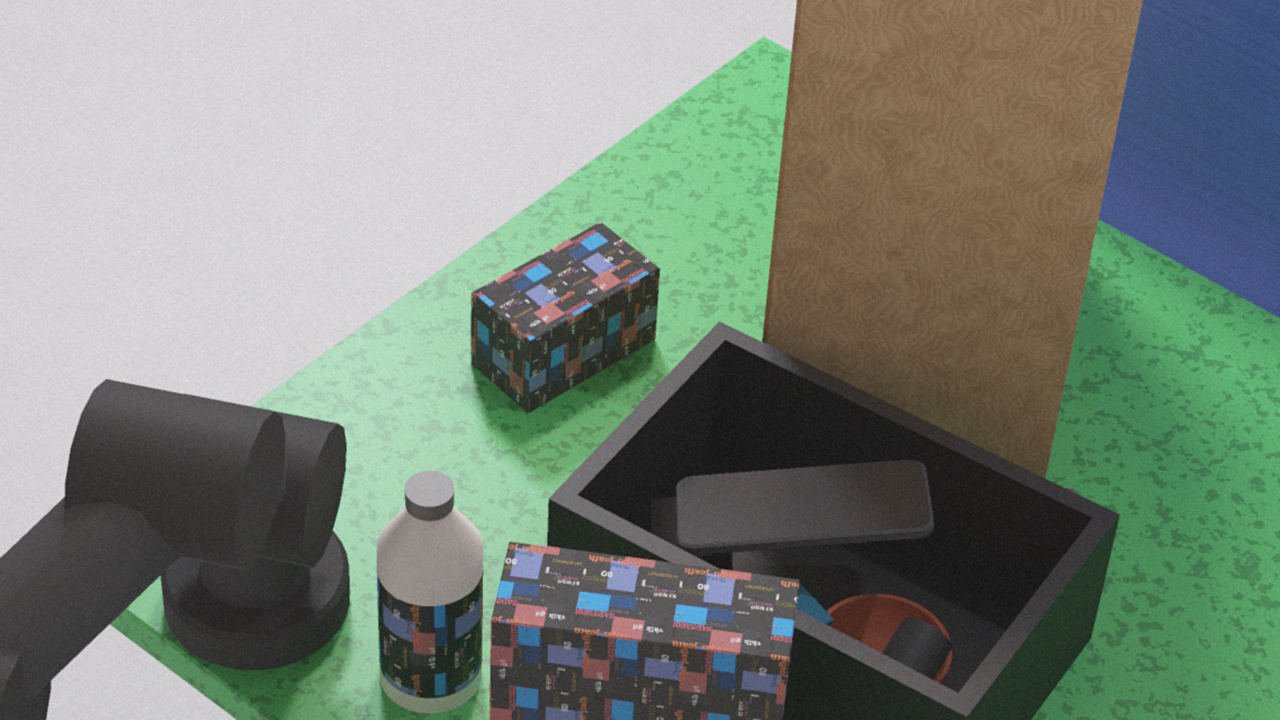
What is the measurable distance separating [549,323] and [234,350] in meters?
1.165

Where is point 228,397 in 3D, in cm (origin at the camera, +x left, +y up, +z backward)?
(43.0, -3.9, -309.2)

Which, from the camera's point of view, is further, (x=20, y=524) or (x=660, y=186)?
(x=20, y=524)

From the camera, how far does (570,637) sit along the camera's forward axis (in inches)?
65.62

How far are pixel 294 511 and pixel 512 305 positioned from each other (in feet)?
0.987

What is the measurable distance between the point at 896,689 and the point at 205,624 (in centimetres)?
44.4

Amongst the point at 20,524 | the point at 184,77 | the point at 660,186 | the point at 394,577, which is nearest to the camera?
the point at 394,577

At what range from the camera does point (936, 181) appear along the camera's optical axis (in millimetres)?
1876

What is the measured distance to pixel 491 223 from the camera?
10.846 feet

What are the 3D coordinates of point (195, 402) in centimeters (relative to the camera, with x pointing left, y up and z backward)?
(25.2, -2.4, -167.6)

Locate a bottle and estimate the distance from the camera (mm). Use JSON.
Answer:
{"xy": [430, 599], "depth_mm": 1801}

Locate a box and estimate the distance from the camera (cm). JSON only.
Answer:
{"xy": [564, 316], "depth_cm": 204.3}

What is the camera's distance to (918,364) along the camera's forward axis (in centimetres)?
198.8

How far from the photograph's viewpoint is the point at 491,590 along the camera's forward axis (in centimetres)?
195.4

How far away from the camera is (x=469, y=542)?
1.804 meters

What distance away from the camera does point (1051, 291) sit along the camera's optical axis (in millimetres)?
1928

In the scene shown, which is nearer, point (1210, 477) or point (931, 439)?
point (931, 439)

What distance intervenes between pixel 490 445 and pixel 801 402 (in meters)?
0.233

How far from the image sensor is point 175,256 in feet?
10.642
